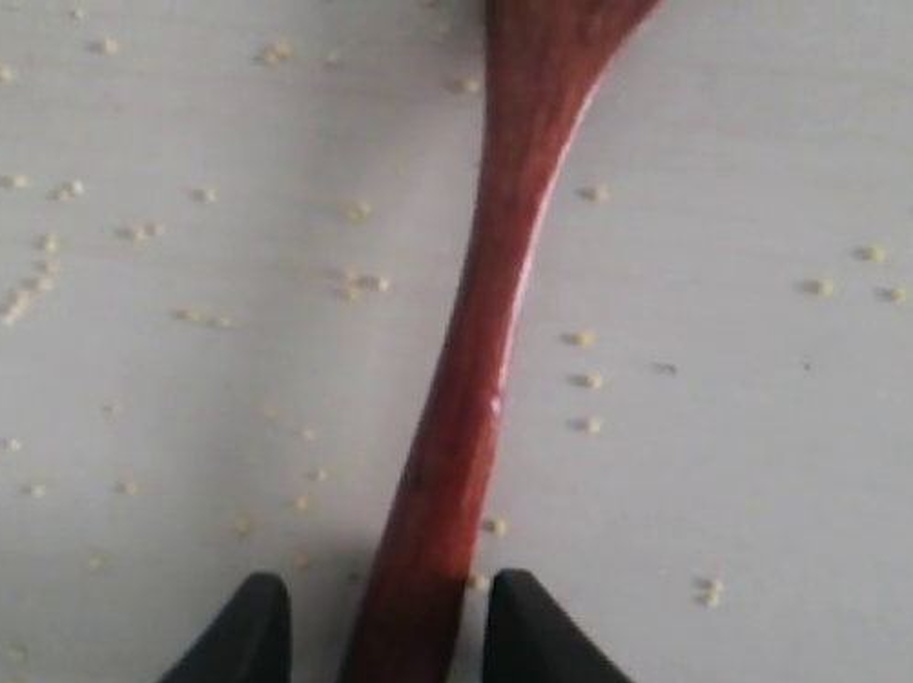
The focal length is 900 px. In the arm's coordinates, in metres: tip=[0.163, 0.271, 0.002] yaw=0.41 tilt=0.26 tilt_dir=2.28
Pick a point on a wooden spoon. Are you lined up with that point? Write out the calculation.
Wooden spoon: at (551, 50)
Where the gripper would land: (387, 637)
Error right in the picture ≈ 0.018 m
Error up in the picture ≈ 0.076 m
Picture right, in the arm's axes = (cos(yaw), sin(yaw)) = (cos(0.41), sin(0.41)) = (0.917, 0.399)
Picture up, in the arm's axes = (-sin(yaw), cos(yaw)) = (-0.399, 0.917)
Move = error right × picture right + error up × picture up = 0.018 × (0.917, 0.399) + 0.076 × (-0.399, 0.917) = (-0.014, 0.077) m
Target = tip + move = (0.163, 0.271) + (-0.014, 0.077) = (0.149, 0.348) m
Length of the move = √((-0.014)² + 0.077²) = 0.078 m
Lined up (within 0.02 m)? 0.078 ≥ 0.02, so no
